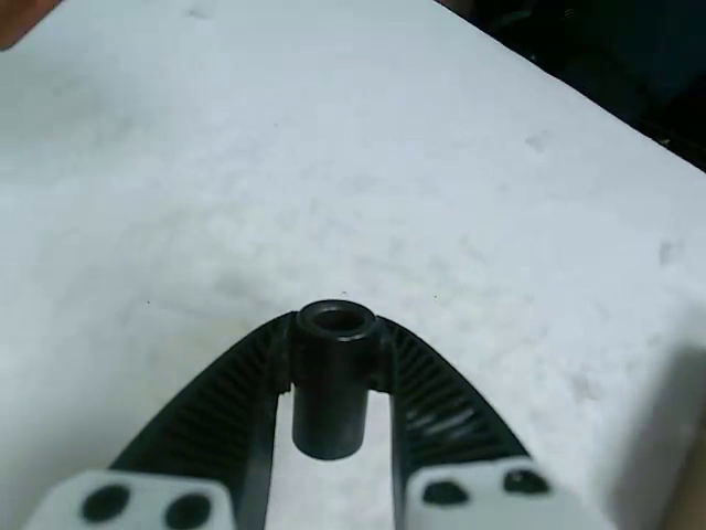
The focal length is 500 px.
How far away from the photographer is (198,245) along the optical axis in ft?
0.764

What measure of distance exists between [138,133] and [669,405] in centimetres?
30.1

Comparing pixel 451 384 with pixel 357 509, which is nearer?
pixel 451 384

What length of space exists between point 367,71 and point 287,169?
13.3 cm

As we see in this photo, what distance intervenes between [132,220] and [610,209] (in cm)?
28.3

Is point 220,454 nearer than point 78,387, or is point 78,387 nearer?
point 220,454

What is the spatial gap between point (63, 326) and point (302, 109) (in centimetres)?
19.2

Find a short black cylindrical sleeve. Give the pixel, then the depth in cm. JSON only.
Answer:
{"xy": [330, 388], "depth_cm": 12.0}

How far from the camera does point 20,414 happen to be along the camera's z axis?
17.1cm

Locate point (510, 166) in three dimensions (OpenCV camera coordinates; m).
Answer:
(0.096, -0.066, 0.331)

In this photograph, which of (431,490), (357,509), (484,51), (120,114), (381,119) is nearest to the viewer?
(431,490)

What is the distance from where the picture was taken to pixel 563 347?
24.3 centimetres

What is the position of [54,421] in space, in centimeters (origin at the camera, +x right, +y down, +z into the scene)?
(-10.7, 5.4, 17.2)

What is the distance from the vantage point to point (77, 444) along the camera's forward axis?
0.555 feet

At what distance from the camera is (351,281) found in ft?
0.787

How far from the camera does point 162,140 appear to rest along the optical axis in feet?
0.892

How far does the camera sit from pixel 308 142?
0.299 m

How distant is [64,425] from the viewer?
172mm
